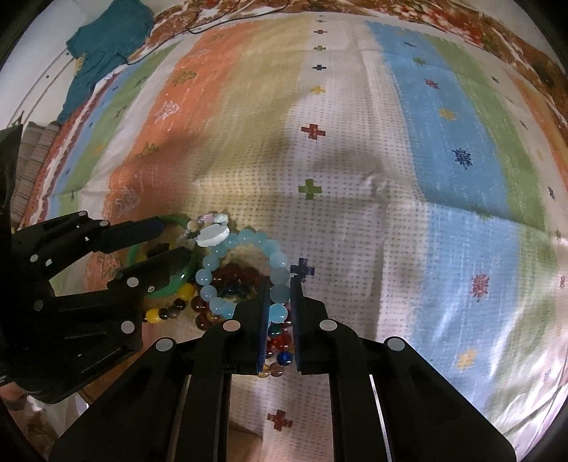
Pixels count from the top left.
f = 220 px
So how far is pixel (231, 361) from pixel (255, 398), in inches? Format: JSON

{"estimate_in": 3.7}

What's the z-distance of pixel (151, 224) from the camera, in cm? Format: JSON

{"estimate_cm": 14.1}

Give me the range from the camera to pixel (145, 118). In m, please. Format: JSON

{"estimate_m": 0.227}

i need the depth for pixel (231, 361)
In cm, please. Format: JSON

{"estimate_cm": 6.4}

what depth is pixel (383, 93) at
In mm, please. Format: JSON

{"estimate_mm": 171}

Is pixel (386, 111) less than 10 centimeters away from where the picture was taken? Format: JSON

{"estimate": false}

